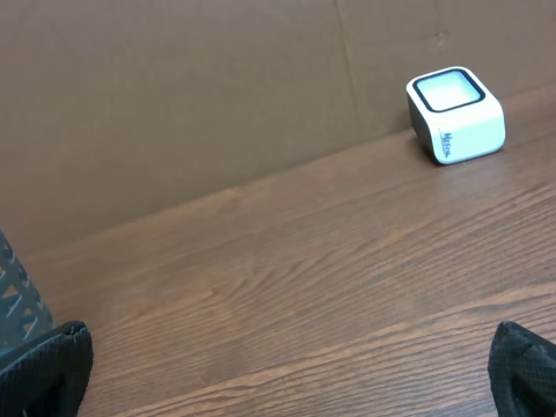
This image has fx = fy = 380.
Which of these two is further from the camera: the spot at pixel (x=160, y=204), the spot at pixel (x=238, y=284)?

the spot at pixel (x=160, y=204)

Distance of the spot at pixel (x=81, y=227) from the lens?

roughly 0.661 meters

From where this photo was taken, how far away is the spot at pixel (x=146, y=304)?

roughly 0.423 meters

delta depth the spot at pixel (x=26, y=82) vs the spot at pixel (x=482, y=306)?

roughly 0.272 meters

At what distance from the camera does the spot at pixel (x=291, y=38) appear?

roughly 0.553 meters

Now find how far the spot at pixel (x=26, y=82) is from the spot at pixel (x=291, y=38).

roughly 0.395 meters

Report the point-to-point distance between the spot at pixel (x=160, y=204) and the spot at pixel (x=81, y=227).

roughly 0.146 meters

